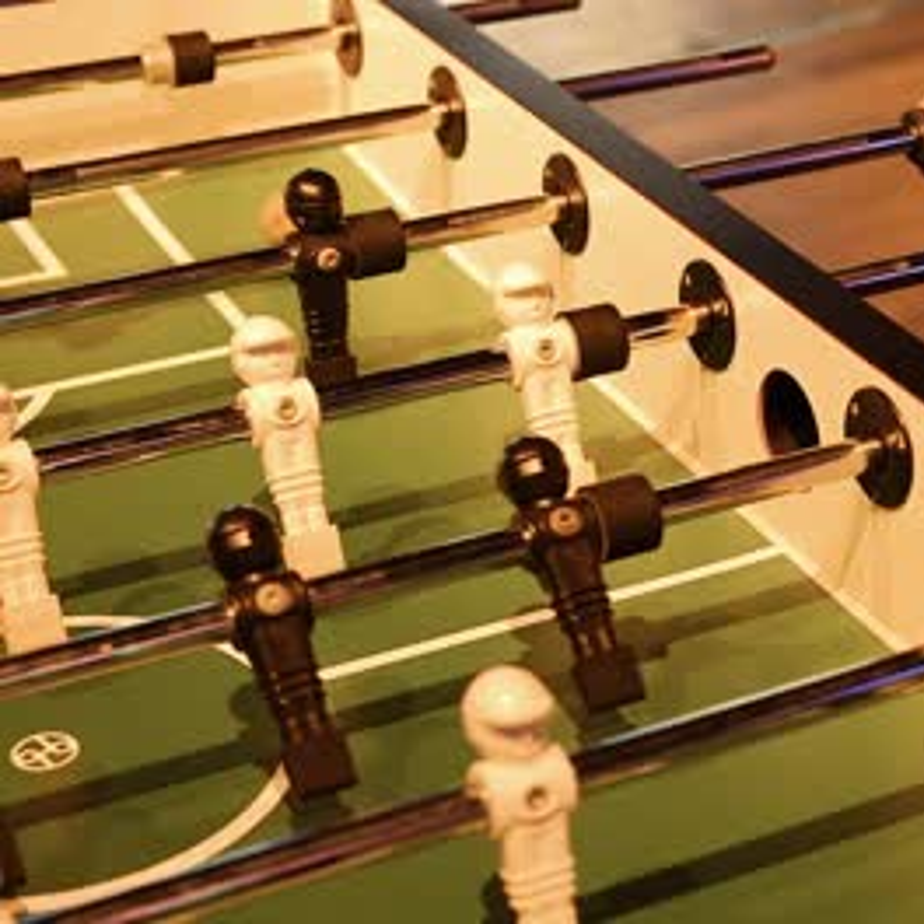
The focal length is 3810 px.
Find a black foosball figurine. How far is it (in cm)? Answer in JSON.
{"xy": [281, 649], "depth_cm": 137.8}
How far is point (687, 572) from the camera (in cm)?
156.8
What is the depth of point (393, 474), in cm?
164.8
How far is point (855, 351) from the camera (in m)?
1.508
